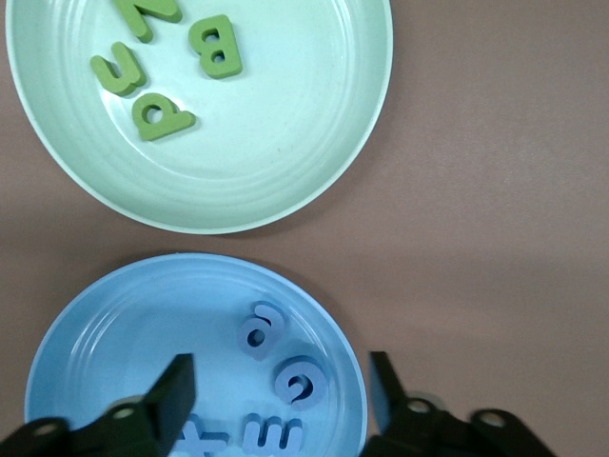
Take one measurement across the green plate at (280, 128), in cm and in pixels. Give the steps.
Actual size ≈ 18.5 cm
Edge pixels: (29, 117), (377, 117)
Size in pixels = 377 - 29 = 348 px
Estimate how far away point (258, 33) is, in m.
0.217
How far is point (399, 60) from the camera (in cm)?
22.1
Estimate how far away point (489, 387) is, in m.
0.245
